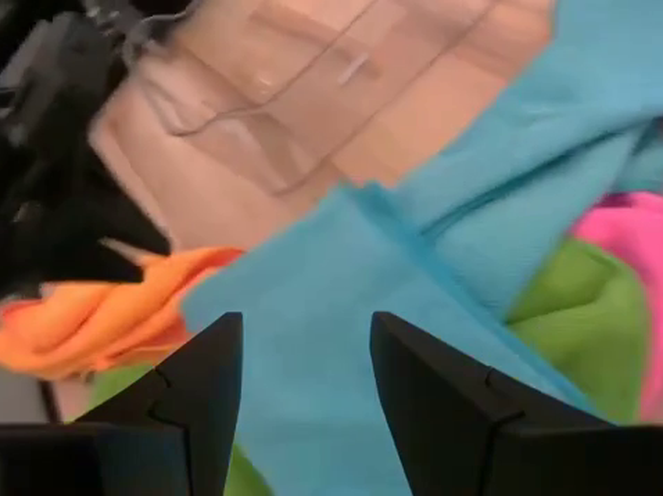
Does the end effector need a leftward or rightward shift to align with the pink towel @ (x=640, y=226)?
right
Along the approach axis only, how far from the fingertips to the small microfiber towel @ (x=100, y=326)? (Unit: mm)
232 mm
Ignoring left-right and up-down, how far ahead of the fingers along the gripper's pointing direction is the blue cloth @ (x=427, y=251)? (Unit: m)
0.112 m
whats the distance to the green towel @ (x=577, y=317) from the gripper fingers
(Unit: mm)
143 mm
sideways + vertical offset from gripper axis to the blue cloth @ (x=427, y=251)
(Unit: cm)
6.8 cm right, 2.2 cm down
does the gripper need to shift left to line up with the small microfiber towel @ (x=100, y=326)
yes
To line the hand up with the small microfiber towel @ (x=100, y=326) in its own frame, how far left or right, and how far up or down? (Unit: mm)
151 mm left, 133 mm down
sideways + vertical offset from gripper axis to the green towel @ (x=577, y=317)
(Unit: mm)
119 mm right, 36 mm down
